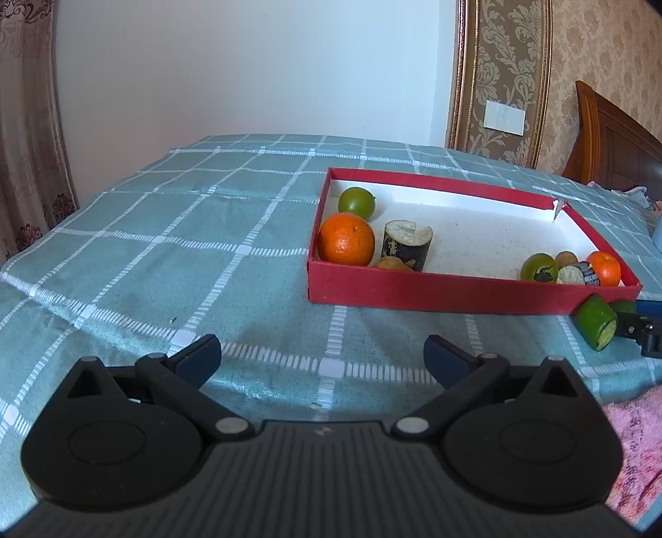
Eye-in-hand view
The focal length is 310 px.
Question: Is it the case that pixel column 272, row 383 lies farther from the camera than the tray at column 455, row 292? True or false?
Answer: False

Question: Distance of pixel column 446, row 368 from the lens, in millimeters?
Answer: I'd say 111 mm.

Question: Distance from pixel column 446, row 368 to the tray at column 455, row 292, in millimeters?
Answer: roughly 81 mm

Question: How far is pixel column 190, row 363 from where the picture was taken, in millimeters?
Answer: Roughly 104 mm from the viewpoint.

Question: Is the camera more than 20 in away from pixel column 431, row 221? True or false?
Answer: False

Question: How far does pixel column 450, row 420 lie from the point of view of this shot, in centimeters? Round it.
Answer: Depth: 6 cm.

